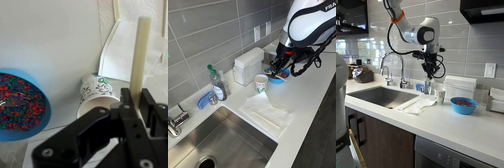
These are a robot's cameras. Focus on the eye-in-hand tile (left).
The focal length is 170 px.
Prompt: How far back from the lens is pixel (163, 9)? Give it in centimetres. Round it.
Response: 32 centimetres.

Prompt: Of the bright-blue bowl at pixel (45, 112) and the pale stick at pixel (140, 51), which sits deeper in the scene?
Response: The bright-blue bowl is the farther one.

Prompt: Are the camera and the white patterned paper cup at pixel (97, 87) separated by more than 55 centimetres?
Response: no

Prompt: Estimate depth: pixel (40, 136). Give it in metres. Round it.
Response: About 0.48 metres.

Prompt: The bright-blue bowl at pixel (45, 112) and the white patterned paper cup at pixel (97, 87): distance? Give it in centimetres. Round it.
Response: Around 14 centimetres, point to point.

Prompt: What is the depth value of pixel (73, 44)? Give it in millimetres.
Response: That's 350 millimetres.

